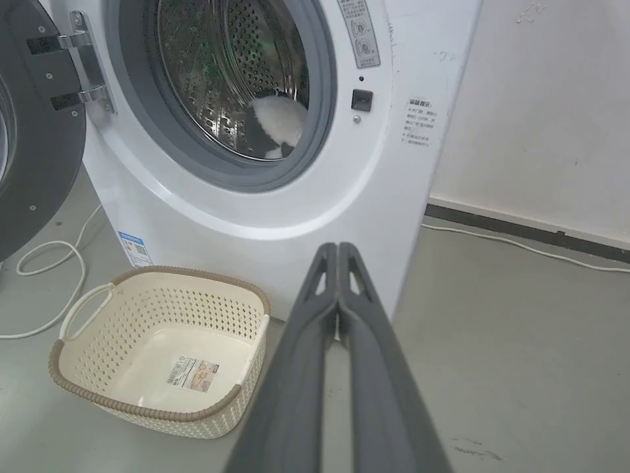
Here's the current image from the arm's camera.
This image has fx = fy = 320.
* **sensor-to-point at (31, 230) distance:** 19.3 inches
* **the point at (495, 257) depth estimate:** 33.8 inches
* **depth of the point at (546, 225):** 33.6 inches
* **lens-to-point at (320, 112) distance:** 15.1 inches
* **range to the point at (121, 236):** 27.7 inches
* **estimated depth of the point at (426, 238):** 35.9 inches
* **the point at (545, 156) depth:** 29.9 inches
